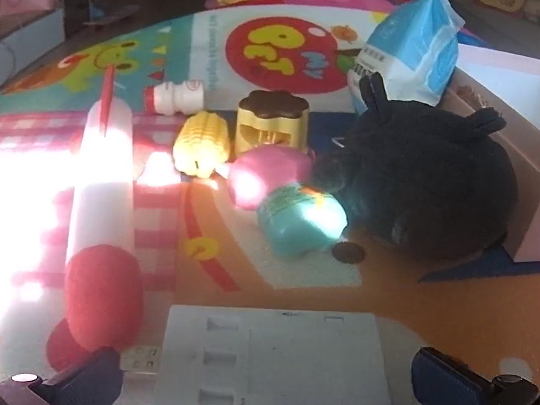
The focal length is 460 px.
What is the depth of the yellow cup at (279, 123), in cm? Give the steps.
True size ≈ 4.1 cm
Endpoints: (235, 122), (307, 125)
Size in the image = √((307 − 235)² + (125 − 122)²) = 72 px
Distance = focal length × true size / size in the image = 460 × 4.1 / 72 = 26.2 cm
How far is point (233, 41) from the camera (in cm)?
41.1
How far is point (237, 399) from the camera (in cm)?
12.6
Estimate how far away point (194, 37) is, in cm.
41.3
